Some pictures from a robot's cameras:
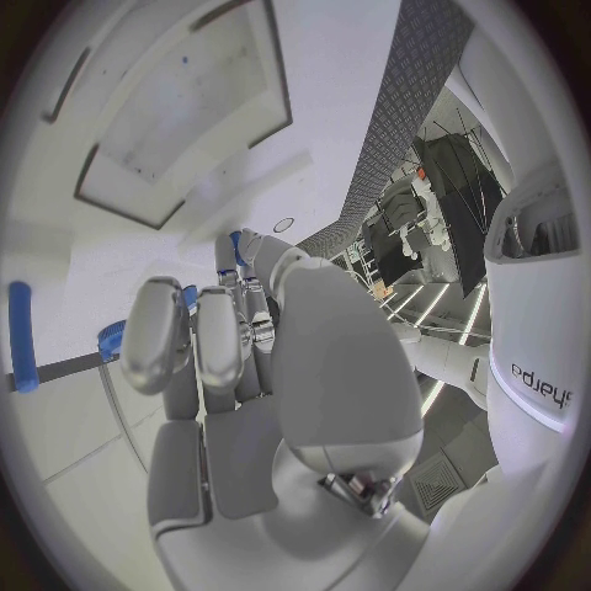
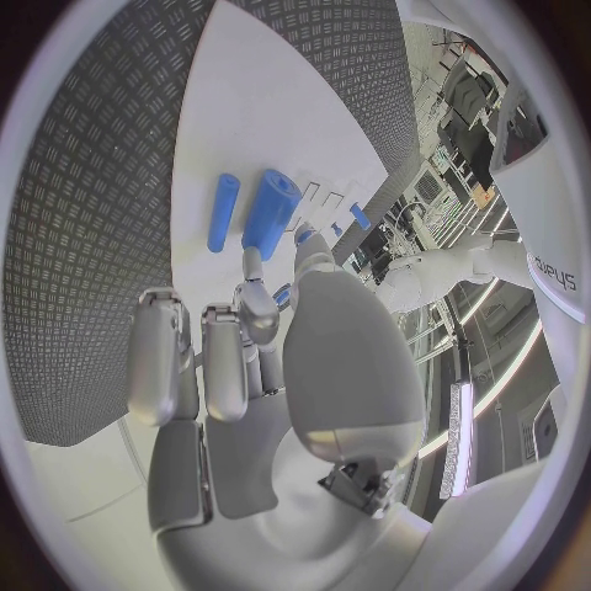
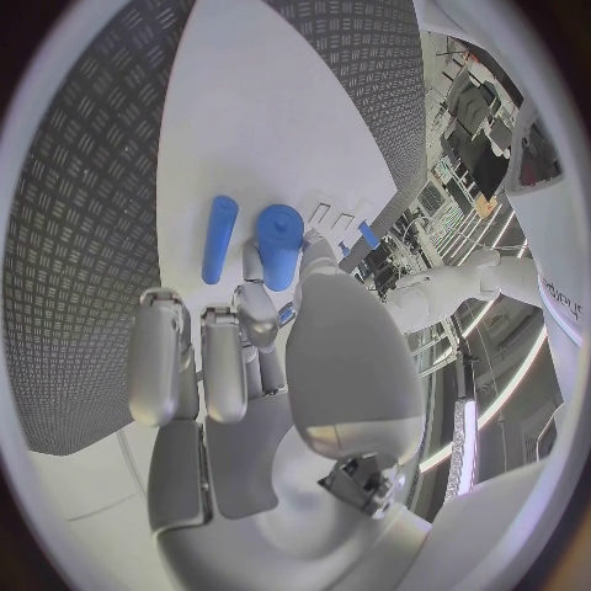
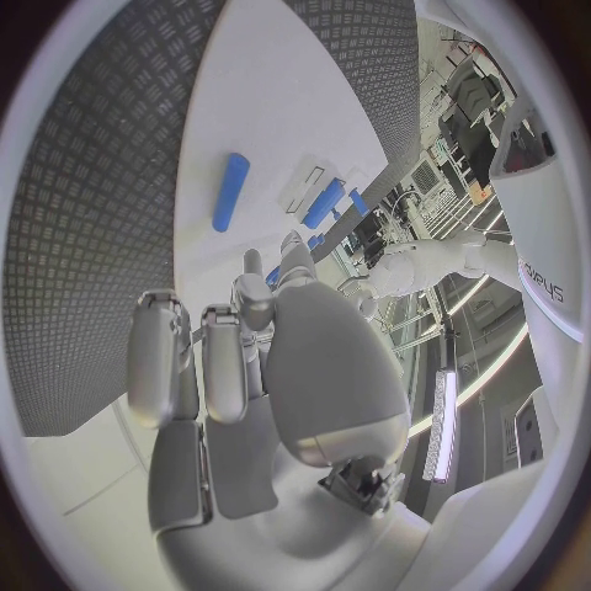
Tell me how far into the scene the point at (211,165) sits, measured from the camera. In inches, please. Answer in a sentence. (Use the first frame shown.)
The distance from the camera to the point at (211,165) comes out to 2.4in.

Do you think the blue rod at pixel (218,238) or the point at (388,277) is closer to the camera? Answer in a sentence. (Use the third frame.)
From the camera's viewpoint, the closer of the blue rod at pixel (218,238) and the point at (388,277) is the blue rod at pixel (218,238).

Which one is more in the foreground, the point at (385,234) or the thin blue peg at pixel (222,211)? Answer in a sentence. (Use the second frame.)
Of the point at (385,234) and the thin blue peg at pixel (222,211), the shallower in depth is the thin blue peg at pixel (222,211).

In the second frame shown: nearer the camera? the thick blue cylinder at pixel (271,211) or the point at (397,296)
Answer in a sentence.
Between the thick blue cylinder at pixel (271,211) and the point at (397,296), the one closer to the camera is the thick blue cylinder at pixel (271,211).

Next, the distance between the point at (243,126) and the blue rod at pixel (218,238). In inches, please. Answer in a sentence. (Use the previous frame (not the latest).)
The distance of the point at (243,126) from the blue rod at pixel (218,238) is about 2.1in.

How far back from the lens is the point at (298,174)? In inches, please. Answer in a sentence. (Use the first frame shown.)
Looking through the camera, the point at (298,174) is about 4.5in away.

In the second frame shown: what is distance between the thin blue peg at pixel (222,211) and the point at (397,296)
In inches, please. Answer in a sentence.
The estimated distance from the point at (397,296) to the thin blue peg at pixel (222,211) is 16.5in.

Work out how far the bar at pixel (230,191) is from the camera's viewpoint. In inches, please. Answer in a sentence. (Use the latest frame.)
The bar at pixel (230,191) lies at roughly 3.9in from the camera.

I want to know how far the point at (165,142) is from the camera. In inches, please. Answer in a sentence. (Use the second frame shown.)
The estimated depth of the point at (165,142) from the camera is 2.5in.

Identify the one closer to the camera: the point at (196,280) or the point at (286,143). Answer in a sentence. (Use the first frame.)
Measured from the camera, the closer of the point at (196,280) and the point at (286,143) is the point at (286,143).

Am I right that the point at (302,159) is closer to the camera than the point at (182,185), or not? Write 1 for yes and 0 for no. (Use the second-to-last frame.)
0

